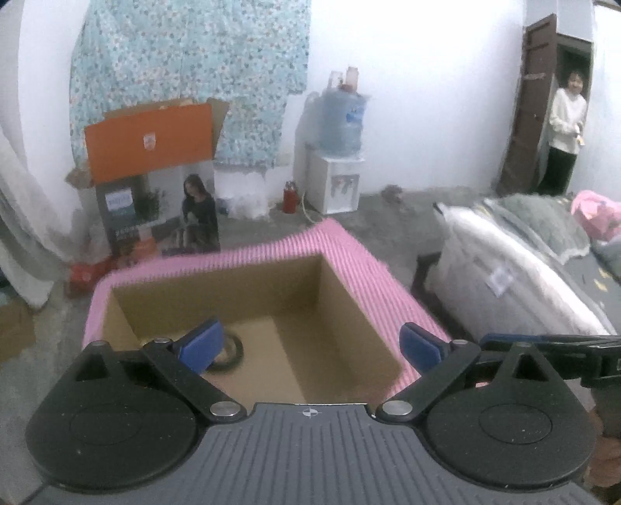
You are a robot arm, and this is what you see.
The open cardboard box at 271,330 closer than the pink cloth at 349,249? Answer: yes
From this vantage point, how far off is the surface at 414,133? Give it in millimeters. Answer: 1971 mm
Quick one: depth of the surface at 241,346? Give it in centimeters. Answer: 39.0 cm
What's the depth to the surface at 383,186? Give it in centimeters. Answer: 214.3 cm
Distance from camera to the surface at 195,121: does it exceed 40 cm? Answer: yes
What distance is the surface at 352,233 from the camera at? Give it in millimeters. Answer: 1662 mm
